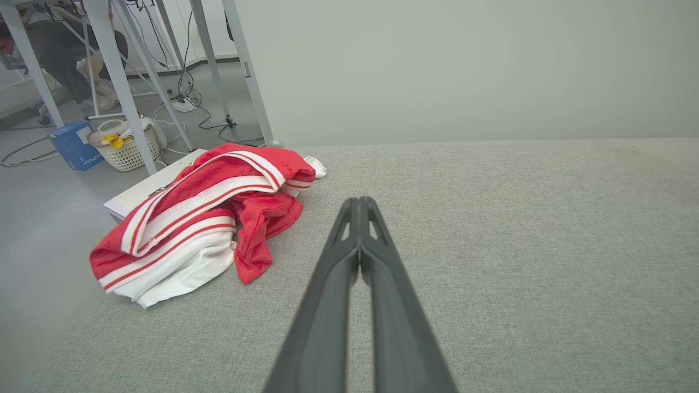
**does pixel column 337, row 58 sit further than 100 cm away from the lens
(Y/N)**
N

**Which one's further back, pixel column 464, row 284 or pixel column 223, row 127?**
pixel column 223, row 127

**Is the distance from the camera to pixel column 164, row 64 greater than the distance to pixel column 507, row 189? (Y/N)**
Y

**Where along the depth axis is pixel column 274, row 257, counting from the camera?**
around 26.5 cm

**Pixel column 142, row 320 — depth?**
around 22.9 cm

